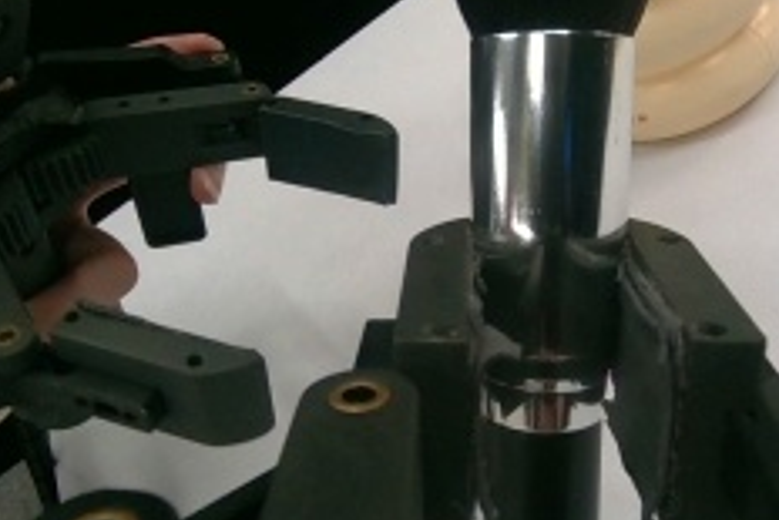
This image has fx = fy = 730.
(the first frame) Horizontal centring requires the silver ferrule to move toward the left.
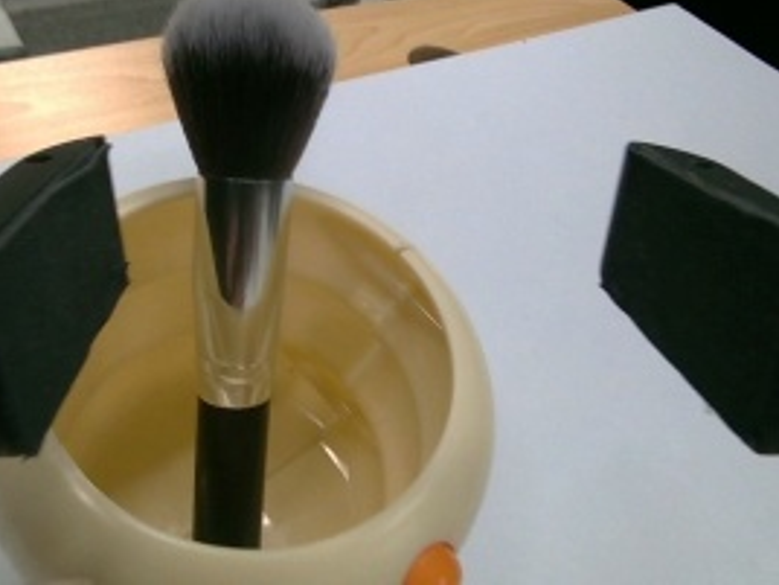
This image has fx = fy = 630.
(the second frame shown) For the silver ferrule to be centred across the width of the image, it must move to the right.
